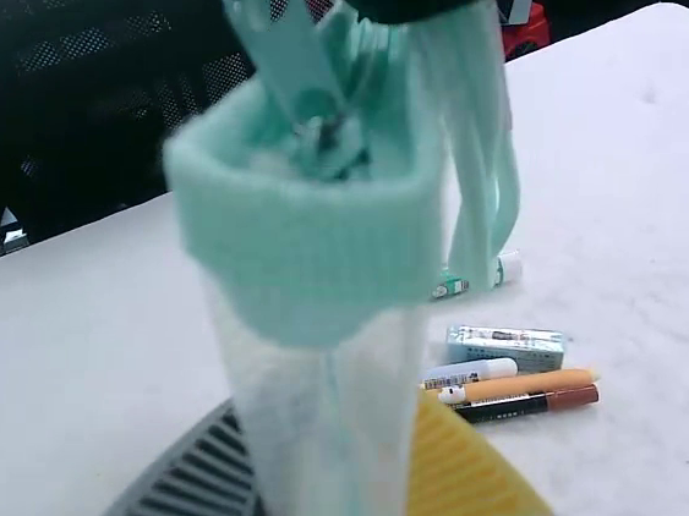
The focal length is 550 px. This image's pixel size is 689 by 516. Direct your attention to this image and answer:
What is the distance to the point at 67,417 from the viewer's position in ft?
1.037

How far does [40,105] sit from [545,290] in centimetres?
46.8

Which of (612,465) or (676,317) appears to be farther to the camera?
(676,317)

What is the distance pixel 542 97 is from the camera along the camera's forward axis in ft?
1.661

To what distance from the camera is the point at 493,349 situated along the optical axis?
11.14 inches

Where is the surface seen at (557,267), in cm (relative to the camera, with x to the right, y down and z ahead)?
(13.2, 0.6, 34.1)

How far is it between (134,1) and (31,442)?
1.230ft

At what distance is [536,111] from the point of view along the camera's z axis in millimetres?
490

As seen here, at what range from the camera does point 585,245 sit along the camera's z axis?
35.1 centimetres

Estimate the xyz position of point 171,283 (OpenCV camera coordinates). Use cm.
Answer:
(-12.1, 1.8, 39.1)

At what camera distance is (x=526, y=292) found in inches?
12.91

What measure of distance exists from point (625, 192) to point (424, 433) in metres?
0.320

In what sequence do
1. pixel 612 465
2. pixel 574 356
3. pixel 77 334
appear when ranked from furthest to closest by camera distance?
pixel 77 334, pixel 574 356, pixel 612 465

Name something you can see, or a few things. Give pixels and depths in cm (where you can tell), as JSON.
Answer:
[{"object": "pouch", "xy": [302, 241]}, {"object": "small box", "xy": [507, 345], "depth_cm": 28.1}, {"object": "white-capped stick", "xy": [509, 268], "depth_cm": 33.0}]

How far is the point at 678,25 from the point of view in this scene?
57.9 cm

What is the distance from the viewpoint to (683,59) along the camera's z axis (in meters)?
0.519

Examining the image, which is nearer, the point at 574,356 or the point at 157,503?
the point at 157,503

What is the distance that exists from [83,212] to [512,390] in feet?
1.693
